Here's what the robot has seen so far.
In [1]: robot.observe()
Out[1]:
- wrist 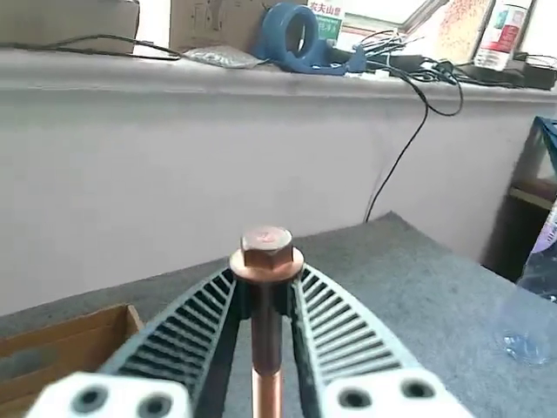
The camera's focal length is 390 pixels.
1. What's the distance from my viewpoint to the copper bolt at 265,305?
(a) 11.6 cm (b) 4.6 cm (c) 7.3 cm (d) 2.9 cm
a
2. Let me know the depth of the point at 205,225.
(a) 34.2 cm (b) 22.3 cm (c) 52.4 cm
c
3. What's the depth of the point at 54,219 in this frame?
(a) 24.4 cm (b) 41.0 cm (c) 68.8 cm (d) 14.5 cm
b
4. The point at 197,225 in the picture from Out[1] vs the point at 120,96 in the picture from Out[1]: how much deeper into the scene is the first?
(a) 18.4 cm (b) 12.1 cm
b
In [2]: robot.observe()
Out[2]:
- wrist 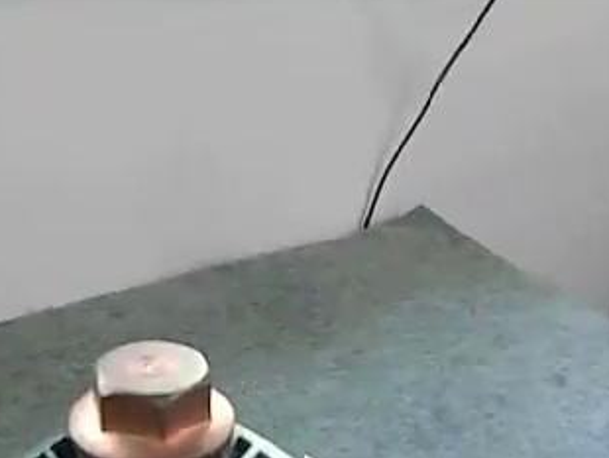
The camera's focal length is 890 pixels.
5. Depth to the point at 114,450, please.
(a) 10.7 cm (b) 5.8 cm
a
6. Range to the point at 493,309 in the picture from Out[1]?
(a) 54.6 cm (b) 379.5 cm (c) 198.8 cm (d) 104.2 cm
a
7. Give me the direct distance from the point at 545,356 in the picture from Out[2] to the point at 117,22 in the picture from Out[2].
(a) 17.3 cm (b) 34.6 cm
b
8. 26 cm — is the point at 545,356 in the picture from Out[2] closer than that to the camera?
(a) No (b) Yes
a
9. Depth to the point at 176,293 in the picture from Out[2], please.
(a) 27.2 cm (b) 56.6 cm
b
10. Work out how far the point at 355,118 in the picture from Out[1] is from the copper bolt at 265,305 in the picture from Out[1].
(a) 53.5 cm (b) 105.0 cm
a
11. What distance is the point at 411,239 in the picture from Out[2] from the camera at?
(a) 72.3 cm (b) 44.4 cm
a
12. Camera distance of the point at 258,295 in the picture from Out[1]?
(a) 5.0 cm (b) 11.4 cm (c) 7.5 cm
b
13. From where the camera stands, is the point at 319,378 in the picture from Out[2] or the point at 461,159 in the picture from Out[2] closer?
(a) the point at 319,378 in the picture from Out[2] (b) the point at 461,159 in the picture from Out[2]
a
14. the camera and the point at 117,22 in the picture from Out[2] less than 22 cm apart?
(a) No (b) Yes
a
